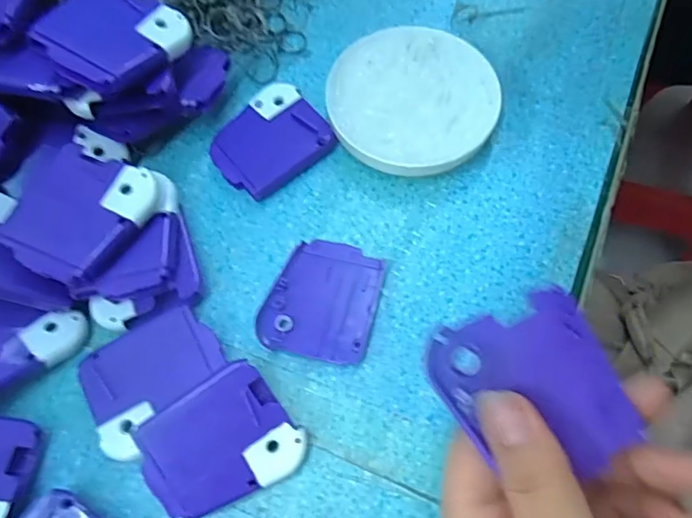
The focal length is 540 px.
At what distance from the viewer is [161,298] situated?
25.6 cm

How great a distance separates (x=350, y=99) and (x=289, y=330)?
0.415ft

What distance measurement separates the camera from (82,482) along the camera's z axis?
237mm

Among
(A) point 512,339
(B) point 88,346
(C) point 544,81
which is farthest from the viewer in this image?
(C) point 544,81

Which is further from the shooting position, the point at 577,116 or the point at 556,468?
the point at 577,116

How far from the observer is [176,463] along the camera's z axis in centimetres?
22.2

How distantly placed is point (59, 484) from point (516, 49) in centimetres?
33.2

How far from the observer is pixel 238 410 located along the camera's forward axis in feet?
0.748

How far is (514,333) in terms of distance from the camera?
182 millimetres

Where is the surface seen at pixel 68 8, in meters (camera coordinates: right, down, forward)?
(-0.130, -0.117, 0.254)

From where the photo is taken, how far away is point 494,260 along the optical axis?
0.273m

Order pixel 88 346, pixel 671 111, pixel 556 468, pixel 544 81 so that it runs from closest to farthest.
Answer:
pixel 556 468 < pixel 88 346 < pixel 544 81 < pixel 671 111

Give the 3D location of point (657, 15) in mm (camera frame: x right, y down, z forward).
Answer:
(191, -149, 331)

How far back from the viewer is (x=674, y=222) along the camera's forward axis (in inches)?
37.51

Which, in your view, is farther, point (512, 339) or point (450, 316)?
point (450, 316)

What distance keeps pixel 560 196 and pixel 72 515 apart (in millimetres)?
272

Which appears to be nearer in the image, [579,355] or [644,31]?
[579,355]

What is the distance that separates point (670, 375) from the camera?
35.1cm

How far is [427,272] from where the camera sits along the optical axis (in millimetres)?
272

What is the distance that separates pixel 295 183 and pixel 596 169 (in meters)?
0.163

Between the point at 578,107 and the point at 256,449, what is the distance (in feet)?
0.826

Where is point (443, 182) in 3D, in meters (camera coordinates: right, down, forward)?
(0.052, -0.041, 0.291)

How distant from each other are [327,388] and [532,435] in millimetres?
108
